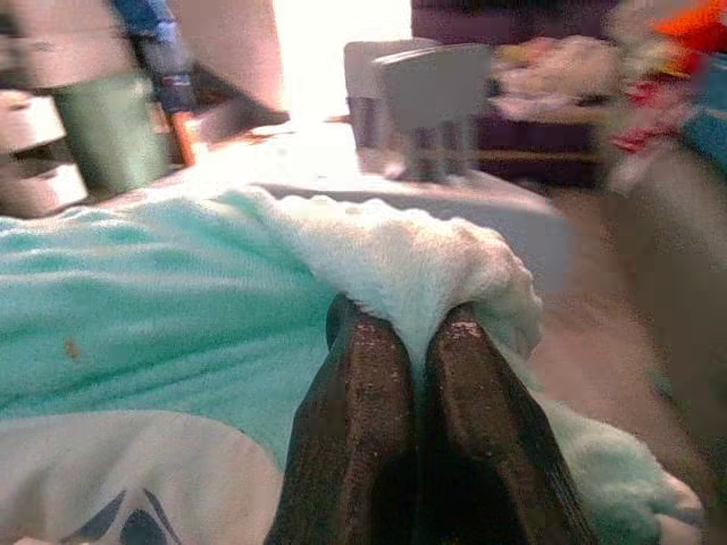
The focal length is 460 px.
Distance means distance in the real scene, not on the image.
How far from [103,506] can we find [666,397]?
1.17m

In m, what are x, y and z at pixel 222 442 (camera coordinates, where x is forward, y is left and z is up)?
(0.098, 0.029, -0.037)

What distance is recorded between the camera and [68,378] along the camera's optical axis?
0.347ft

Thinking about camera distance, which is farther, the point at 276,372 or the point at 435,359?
the point at 276,372

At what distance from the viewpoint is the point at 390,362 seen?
0.07 m

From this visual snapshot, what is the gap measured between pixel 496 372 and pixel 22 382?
0.11 metres

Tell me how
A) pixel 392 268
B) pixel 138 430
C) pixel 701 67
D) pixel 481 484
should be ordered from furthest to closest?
pixel 701 67, pixel 138 430, pixel 392 268, pixel 481 484

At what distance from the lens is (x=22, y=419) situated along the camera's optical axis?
0.357ft

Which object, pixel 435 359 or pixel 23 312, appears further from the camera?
pixel 23 312

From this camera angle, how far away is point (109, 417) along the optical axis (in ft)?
0.34

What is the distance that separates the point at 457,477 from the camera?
60 mm

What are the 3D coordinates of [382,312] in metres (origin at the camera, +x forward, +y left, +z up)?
(0.078, -0.004, -0.007)

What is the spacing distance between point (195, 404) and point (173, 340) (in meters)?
0.02

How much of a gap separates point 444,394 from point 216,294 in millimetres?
63

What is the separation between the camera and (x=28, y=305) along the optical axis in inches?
4.22

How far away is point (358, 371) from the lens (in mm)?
64

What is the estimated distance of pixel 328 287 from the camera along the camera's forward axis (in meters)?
0.11

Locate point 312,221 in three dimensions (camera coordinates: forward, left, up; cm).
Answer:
(9.8, 1.0, 1.0)

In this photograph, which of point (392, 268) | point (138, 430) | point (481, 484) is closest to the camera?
point (481, 484)

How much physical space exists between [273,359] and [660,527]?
0.08 metres

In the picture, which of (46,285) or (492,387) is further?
(46,285)

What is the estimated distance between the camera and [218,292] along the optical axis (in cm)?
10.7

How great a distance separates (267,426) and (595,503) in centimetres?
6.4
